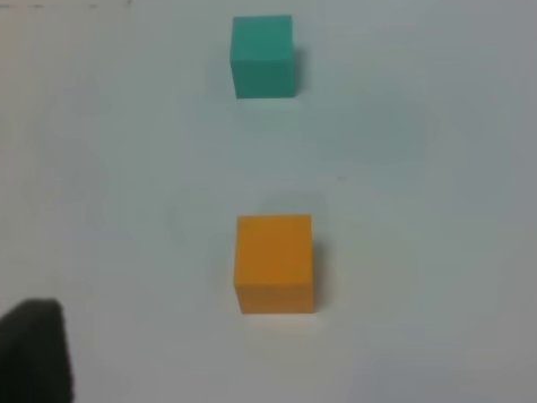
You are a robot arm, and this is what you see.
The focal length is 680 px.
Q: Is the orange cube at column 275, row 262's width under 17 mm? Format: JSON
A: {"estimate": false}
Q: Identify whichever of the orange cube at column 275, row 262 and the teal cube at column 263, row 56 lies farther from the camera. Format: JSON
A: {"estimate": "teal cube"}
